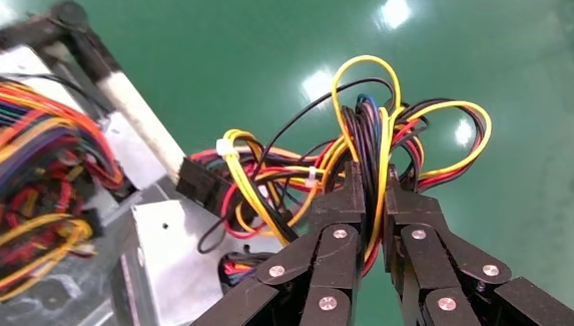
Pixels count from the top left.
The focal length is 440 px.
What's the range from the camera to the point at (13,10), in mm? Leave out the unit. 610
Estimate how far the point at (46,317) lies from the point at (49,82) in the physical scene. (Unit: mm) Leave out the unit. 248
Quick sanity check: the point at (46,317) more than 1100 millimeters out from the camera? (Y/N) N
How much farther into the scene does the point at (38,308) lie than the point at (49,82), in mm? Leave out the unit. 102
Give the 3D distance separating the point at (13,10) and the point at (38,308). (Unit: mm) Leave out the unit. 385
